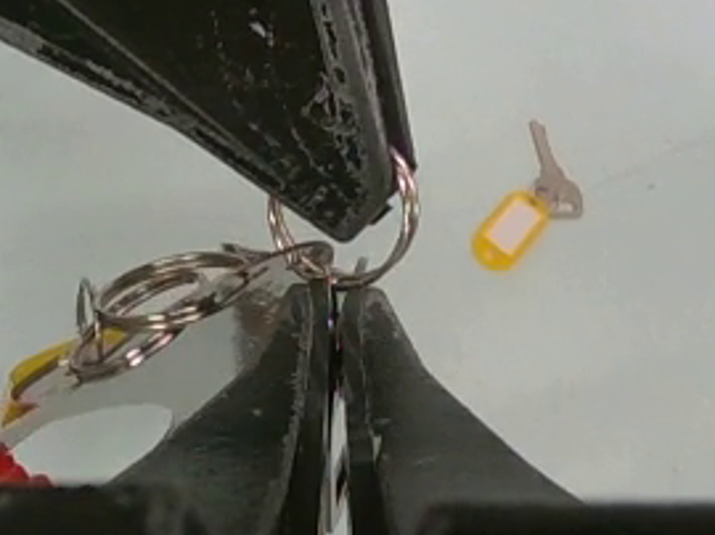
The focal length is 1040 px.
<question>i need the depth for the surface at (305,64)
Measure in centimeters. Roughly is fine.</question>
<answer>13cm.</answer>
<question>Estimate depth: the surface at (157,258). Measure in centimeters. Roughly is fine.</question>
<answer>40cm.</answer>
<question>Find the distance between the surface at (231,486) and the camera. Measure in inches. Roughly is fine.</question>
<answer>3in.</answer>
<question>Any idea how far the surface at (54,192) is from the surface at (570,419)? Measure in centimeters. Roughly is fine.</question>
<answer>23cm.</answer>
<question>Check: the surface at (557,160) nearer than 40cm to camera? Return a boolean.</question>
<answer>False</answer>
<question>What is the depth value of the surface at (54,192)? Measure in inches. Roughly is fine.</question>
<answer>16in.</answer>
